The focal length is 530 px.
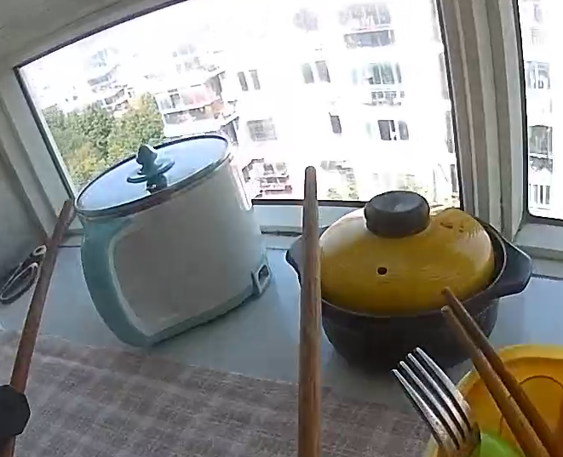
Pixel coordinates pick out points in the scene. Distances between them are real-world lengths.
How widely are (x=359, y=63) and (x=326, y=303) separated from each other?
277 millimetres

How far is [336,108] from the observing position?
56.6cm

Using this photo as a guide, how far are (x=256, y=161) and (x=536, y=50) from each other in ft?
1.164

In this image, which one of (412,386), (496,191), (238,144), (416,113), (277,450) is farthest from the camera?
(238,144)

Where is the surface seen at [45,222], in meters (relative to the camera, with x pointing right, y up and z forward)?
(-0.395, 0.031, 0.831)

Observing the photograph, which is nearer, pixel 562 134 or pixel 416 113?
pixel 562 134

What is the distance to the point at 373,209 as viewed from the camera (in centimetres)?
39.0

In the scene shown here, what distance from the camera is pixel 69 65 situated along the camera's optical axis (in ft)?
2.302

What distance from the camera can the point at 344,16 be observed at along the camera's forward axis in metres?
0.503

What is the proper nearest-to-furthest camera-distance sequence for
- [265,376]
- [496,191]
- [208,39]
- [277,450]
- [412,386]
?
[412,386] < [277,450] < [265,376] < [496,191] < [208,39]

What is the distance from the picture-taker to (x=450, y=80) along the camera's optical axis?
0.471 metres

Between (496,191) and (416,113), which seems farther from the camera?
(416,113)

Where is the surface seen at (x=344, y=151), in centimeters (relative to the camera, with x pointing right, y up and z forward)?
(7.0, 9.0, 59.2)

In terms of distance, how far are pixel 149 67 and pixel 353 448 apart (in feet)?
1.729

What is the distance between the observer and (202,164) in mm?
492

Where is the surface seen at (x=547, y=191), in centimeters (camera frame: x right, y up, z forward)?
(26.7, 5.3, 49.2)

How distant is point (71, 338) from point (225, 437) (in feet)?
0.923

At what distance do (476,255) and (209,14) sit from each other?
1.315 ft

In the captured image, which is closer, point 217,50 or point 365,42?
point 365,42

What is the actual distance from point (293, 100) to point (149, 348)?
12.27 inches

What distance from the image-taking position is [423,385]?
7.15 inches

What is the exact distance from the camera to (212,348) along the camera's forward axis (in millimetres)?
483

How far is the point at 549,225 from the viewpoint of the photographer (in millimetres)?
503
